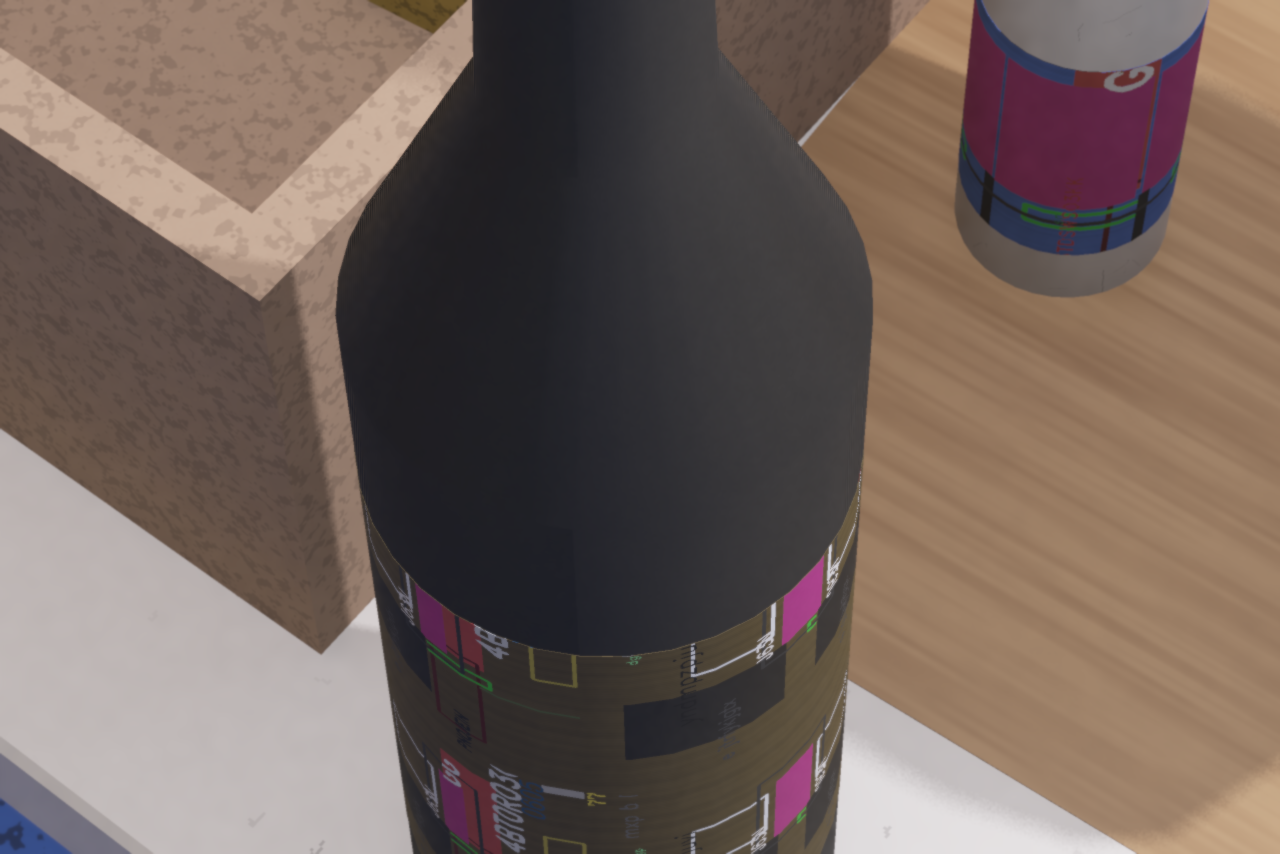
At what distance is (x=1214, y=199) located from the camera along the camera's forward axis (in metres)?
0.770

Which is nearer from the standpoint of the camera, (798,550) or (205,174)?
(798,550)

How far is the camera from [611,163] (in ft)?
1.579

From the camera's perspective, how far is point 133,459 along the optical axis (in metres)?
0.707

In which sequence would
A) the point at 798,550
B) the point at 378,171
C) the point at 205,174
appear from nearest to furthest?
the point at 798,550 → the point at 378,171 → the point at 205,174

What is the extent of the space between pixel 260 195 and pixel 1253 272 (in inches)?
7.91

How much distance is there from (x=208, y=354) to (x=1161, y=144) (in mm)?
194

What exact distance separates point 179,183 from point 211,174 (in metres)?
0.146

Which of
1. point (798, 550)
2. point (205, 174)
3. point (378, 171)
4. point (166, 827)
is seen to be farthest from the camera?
point (205, 174)

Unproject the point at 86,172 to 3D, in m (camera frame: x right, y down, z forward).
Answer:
(-0.092, -0.042, 0.629)

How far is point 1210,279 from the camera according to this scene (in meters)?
0.760

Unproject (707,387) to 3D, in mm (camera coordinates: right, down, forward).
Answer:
(9, -5, 506)

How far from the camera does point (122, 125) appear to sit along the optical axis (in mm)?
779

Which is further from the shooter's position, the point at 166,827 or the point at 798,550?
the point at 166,827

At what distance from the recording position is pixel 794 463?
521mm

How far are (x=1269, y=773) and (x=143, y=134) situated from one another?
0.263 metres

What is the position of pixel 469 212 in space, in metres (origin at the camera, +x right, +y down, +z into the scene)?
(-0.022, -0.028, 0.495)

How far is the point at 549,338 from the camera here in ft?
1.635

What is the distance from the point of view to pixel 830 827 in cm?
65.2

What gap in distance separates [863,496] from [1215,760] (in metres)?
0.086

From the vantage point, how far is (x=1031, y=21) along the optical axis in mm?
689

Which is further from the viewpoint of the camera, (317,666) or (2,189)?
(317,666)
